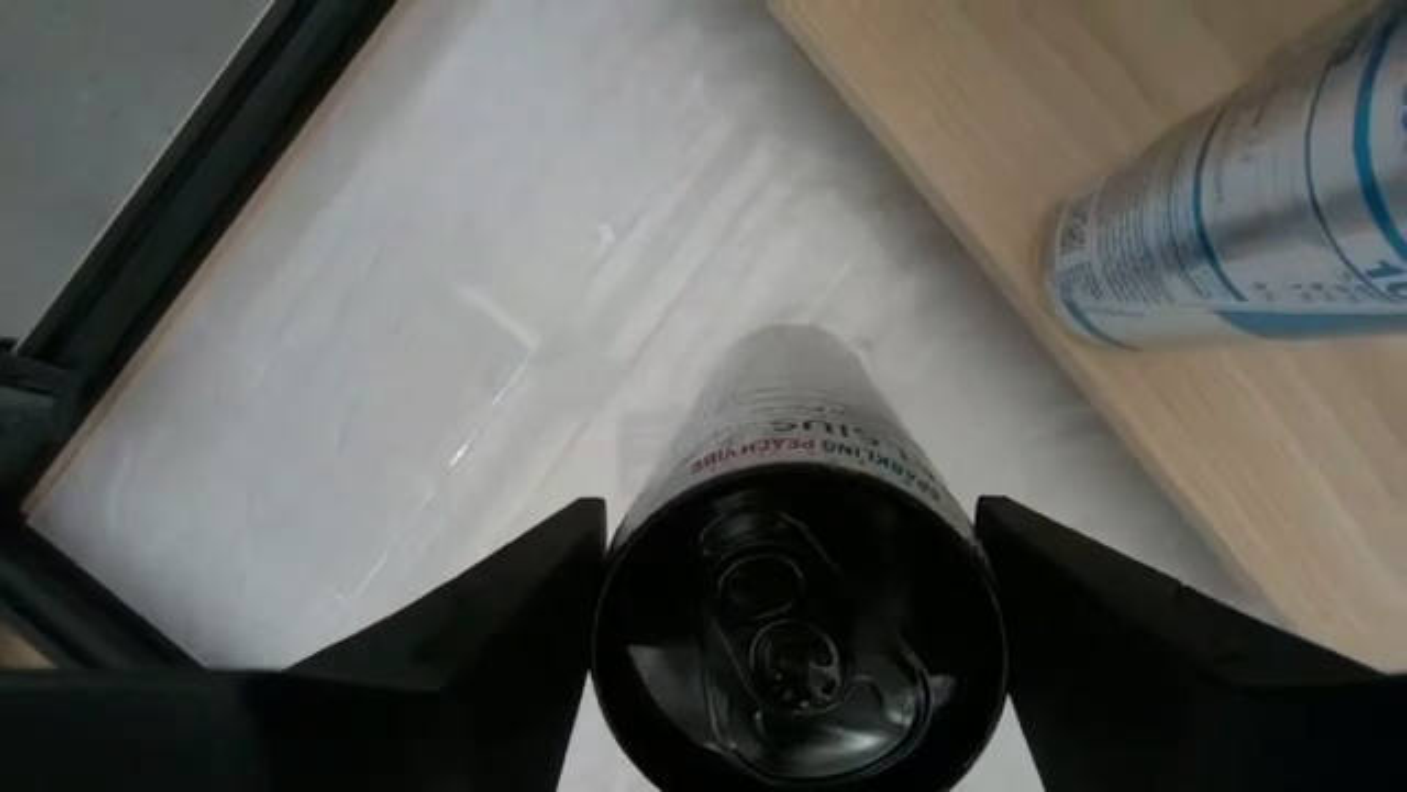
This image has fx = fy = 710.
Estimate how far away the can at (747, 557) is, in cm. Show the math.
True size: about 4.8 cm
Endpoints: (610, 557), (983, 557)
Size in pixels = 983 - 610 = 373 px
Depth = focal length * true size / size in pixels = 710 * 4.8 / 373 = 9.1 cm
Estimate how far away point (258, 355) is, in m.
0.265
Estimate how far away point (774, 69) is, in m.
0.252
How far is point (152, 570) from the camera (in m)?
0.269
